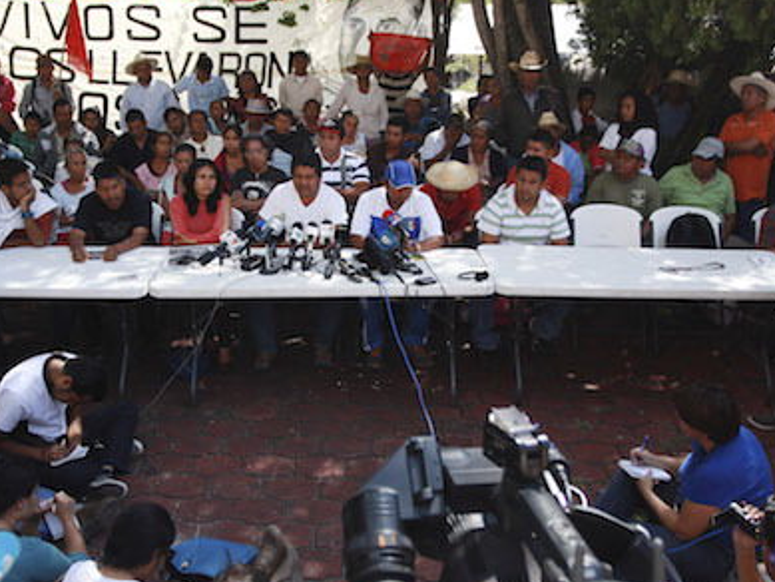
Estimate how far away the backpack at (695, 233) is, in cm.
669.1
